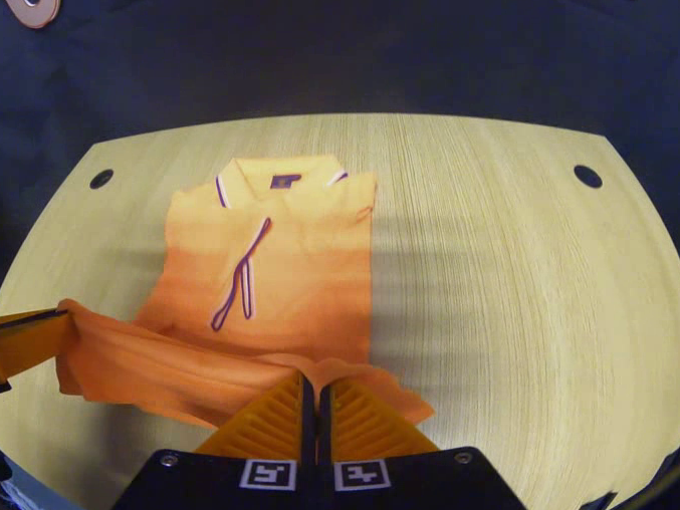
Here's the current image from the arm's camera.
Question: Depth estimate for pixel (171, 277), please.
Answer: About 32.1 cm.

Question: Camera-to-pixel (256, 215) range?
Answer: About 37.3 cm.

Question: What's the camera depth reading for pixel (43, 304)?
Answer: About 31.2 cm.

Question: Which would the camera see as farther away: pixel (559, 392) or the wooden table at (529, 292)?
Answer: The wooden table at (529, 292).

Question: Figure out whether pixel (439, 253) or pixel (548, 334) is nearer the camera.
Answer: Pixel (548, 334).

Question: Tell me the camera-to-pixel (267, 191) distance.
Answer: About 40.3 cm.

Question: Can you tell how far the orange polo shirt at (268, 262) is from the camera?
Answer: About 33.0 cm.

